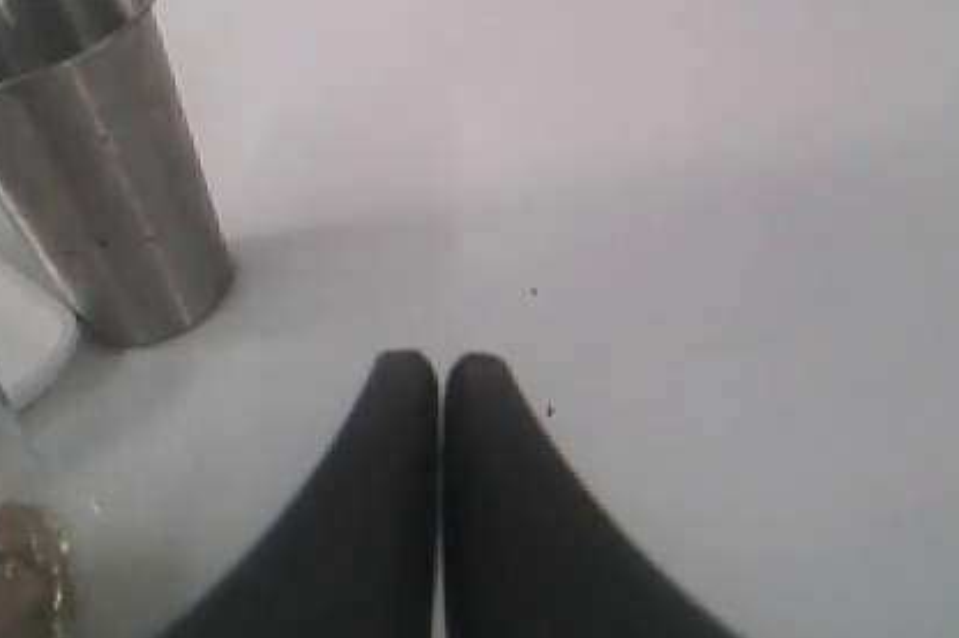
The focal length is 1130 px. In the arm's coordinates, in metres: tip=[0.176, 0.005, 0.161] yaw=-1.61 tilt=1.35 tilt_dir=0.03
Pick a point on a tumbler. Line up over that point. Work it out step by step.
Tumbler: at (84, 155)
Where the gripper would land: below the image
Offset right in the image ≈ -0.150 m
Offset up in the image ≈ 0.256 m
Image right, in the arm's axes = (cos(yaw), sin(yaw)) = (cos(-1.61), sin(-1.61)) = (-0.039, -0.999)
Image up, in the arm's axes = (-sin(yaw), cos(yaw)) = (0.999, -0.039)
Move = offset right × image right + offset up × image up = -0.150 × (-0.039, -0.999) + 0.256 × (0.999, -0.039) = (0.262, 0.140) m
Target = tip + move = (0.176, 0.005) + (0.262, 0.140) = (0.438, 0.145) m
Length of the move = √(0.262² + 0.140²) = 0.297 m
Lined up to begin with (within 0.02 m)? 0.297 ≥ 0.02, so no
